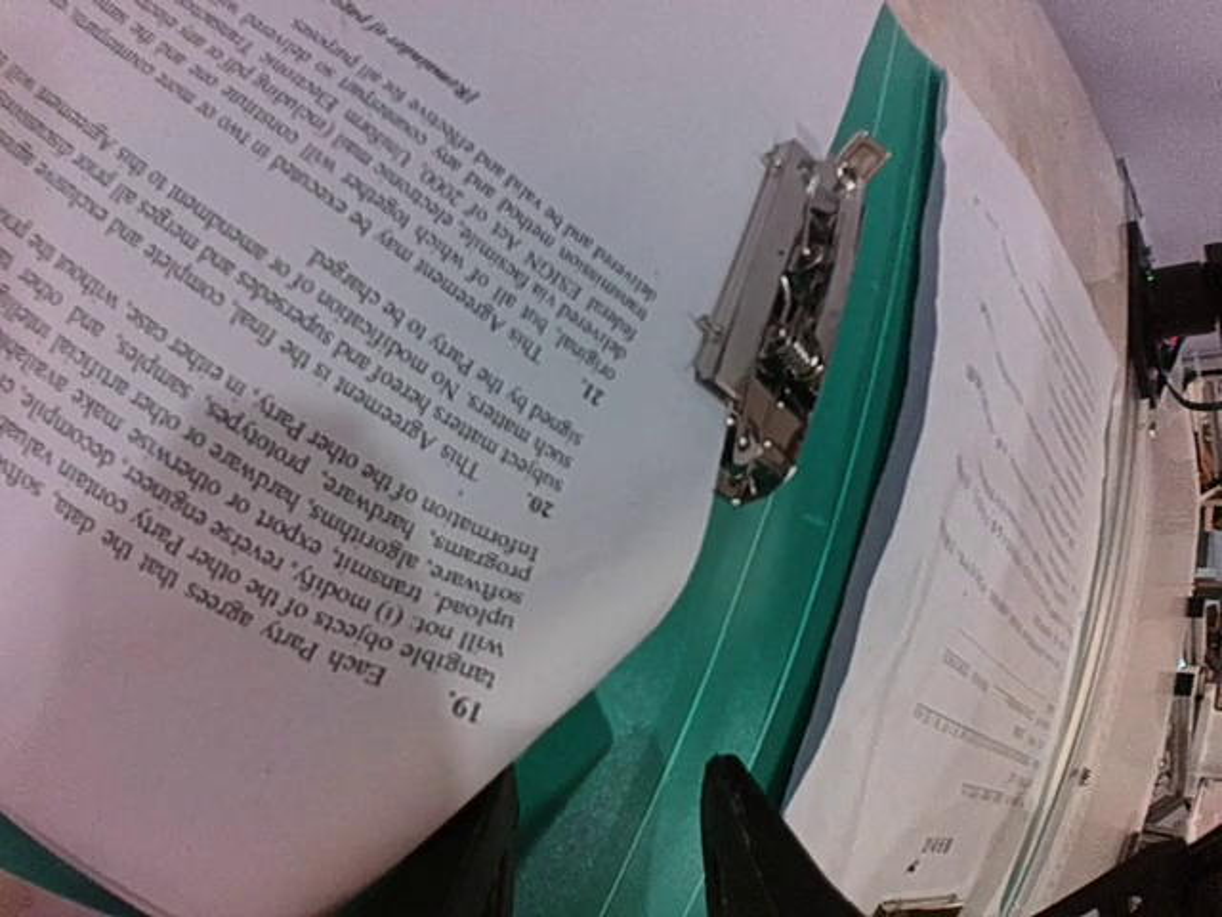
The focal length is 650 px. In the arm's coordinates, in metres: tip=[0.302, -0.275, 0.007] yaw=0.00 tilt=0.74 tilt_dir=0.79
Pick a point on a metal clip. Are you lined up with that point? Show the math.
Metal clip: at (770, 329)
Spot straight below the gripper: (579, 767)
Error right in the picture ≈ 0.041 m
Error up in the picture ≈ 0.078 m
Picture right, in the arm's axes = (cos(yaw), sin(yaw)) = (cos(0.00), sin(0.00)) = (1.000, 0.000)
Picture up, in the arm's axes = (-sin(yaw), cos(yaw)) = (0.000, 1.000)
Move = error right · picture right + error up · picture up = 0.041 · (1.000, 0.000) + 0.078 · (0.000, 1.000) = (0.041, 0.078) m
Goal = tip + move = (0.302, -0.275) + (0.041, 0.078) = (0.343, -0.197) m
Length of the move = √(0.041² + 0.078²) = 0.088 m
Lined up (within 0.02 m)? 0.088 ≥ 0.02, so no
